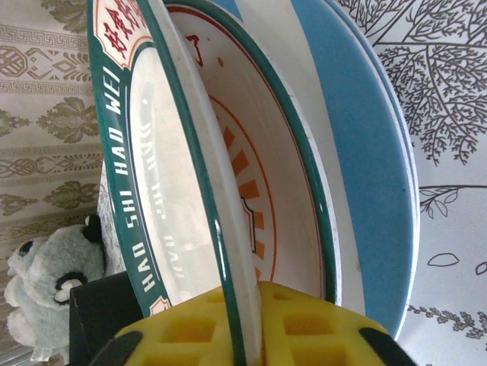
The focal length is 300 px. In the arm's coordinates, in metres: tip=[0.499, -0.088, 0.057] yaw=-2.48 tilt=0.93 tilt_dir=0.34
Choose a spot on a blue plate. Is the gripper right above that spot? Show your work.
Blue plate: pixel (370, 136)
Going straight down, the gripper lands at: (330, 258)
Error right in the picture ≈ 0.025 m
Error up in the picture ≈ 0.049 m
Picture right, in the arm's axes = (cos(yaw), sin(yaw)) = (cos(-2.48), sin(-2.48)) = (-0.789, -0.614)
Picture up, in the arm's axes = (-sin(yaw), cos(yaw)) = (0.614, -0.789)
Move = error right × picture right + error up × picture up = 0.025 × (-0.789, -0.614) + 0.049 × (0.614, -0.789) = (0.010, -0.054) m
Target = tip + move = (0.499, -0.088) + (0.010, -0.054) = (0.509, -0.142) m
Distance to move = √(0.010² + (-0.054)²) = 0.055 m
Lined up (within 0.02 m)? 0.055 ≥ 0.02, so no
